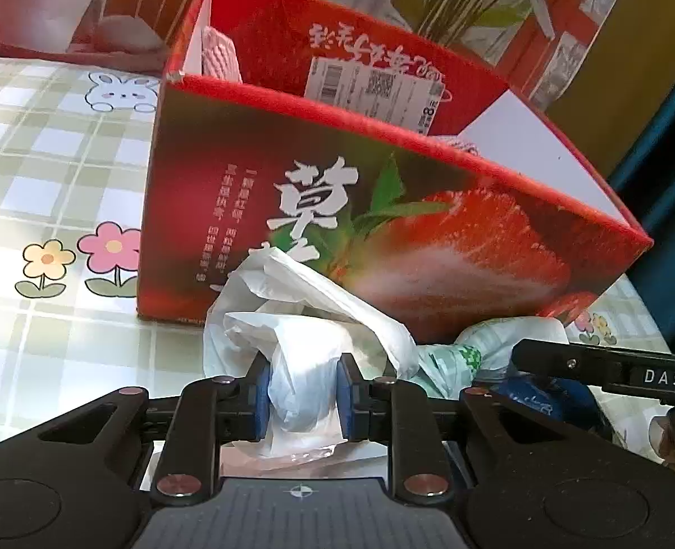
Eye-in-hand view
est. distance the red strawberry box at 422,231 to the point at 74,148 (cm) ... 24
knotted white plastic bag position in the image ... 304,331
